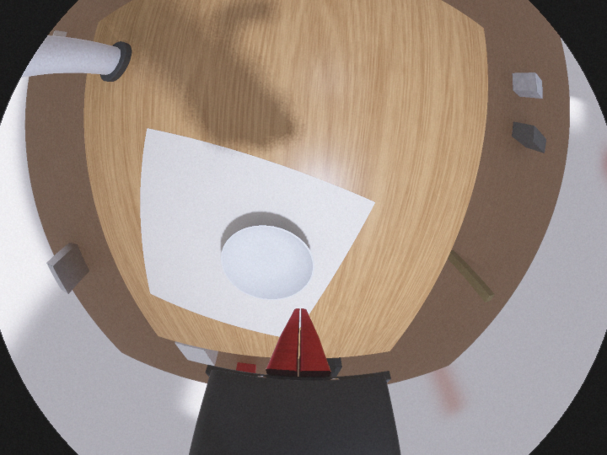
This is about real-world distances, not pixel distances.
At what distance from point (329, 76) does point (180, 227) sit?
38.5 centimetres

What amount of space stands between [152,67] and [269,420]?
474 mm

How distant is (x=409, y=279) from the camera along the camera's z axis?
436 mm

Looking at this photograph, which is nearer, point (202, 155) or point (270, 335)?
point (202, 155)

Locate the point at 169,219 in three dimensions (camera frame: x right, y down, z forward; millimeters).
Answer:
(-271, -16, 341)

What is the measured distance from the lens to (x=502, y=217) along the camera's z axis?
143.2cm

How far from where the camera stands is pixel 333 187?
327 mm

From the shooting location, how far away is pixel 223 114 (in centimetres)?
26.3

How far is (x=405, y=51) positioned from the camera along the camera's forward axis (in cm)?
21.2

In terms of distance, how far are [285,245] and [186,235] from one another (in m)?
0.206

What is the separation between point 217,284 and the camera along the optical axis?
42.0cm

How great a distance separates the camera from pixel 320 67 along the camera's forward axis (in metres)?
0.235

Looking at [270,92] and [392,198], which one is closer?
[270,92]

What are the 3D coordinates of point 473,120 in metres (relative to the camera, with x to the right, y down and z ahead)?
(0.348, -0.220, 0.259)

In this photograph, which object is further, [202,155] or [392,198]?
[392,198]

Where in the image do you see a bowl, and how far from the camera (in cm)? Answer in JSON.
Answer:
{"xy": [267, 262], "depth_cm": 38.8}

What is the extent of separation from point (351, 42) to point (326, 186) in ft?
0.836

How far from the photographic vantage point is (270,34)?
0.665ft
